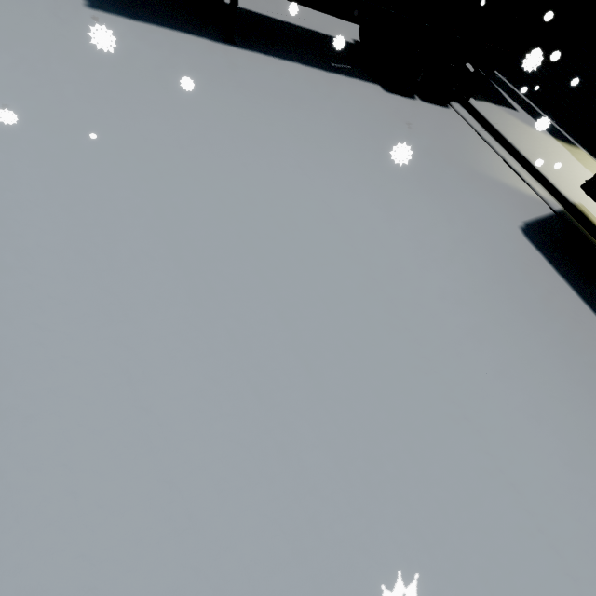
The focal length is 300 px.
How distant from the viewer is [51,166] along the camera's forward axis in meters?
3.59

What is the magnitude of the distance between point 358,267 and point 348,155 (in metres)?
2.71

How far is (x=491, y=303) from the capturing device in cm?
494

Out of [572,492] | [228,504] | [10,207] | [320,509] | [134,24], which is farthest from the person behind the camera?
[134,24]

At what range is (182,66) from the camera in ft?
18.0

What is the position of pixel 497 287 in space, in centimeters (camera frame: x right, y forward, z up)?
(349, 520, 19)

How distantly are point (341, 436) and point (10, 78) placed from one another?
6302 mm

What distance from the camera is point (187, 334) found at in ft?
10.3

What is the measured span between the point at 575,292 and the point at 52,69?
982 cm

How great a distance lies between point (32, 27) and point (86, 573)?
7.27 meters

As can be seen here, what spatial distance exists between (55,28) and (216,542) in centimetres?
760

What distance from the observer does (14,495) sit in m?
2.17

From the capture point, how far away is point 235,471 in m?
2.66

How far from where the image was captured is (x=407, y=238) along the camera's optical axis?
507 centimetres

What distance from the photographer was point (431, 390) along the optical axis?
3.72 metres

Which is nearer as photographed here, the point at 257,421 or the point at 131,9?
the point at 257,421

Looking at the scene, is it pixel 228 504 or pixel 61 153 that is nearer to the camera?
pixel 228 504

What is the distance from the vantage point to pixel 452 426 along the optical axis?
3582 mm

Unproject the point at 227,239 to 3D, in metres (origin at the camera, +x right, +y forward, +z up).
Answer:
(-0.92, 3.88, 0.76)

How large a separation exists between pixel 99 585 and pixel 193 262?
286 cm

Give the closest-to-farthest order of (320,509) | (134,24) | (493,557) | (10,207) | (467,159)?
(320,509)
(493,557)
(10,207)
(134,24)
(467,159)

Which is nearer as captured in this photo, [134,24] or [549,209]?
[134,24]

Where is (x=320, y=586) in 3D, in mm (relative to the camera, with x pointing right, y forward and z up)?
(188, 2461, -2380)
